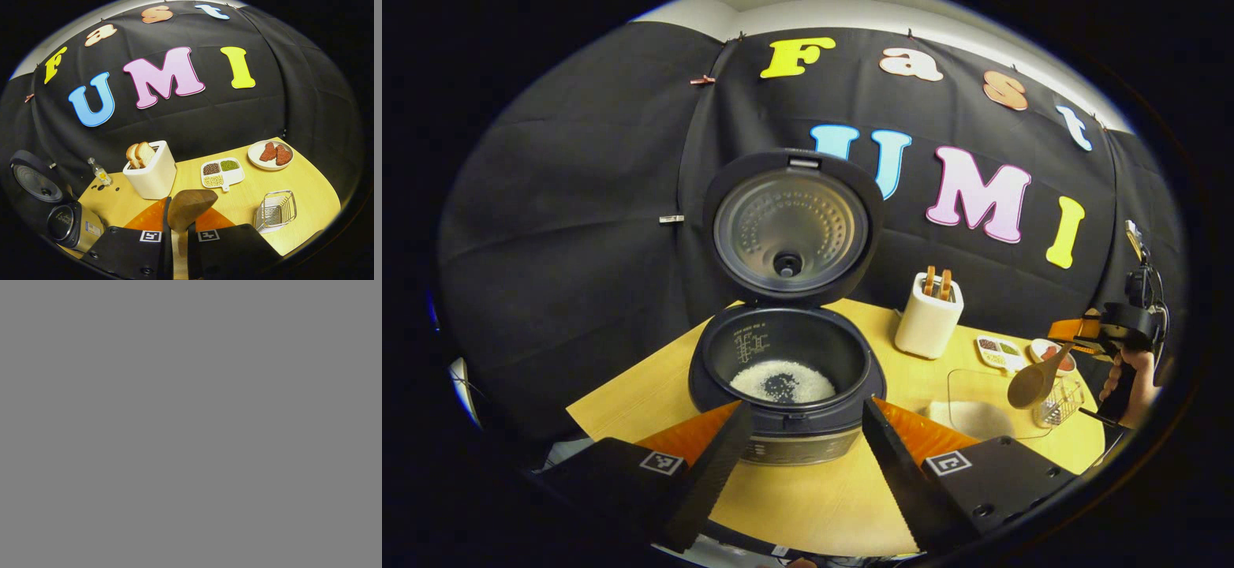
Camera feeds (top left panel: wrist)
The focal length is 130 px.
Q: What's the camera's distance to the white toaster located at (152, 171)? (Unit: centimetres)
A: Approximately 35.4 centimetres.
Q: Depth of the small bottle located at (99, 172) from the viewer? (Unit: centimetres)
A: 48.2 centimetres, roughly.
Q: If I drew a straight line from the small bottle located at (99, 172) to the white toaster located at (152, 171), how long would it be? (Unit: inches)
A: Straight line: 14.0 inches.
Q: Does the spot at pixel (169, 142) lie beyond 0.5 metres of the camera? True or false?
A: true
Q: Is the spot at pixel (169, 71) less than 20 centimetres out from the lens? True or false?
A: false
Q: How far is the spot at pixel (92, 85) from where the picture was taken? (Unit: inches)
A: I'd estimate 18.9 inches.
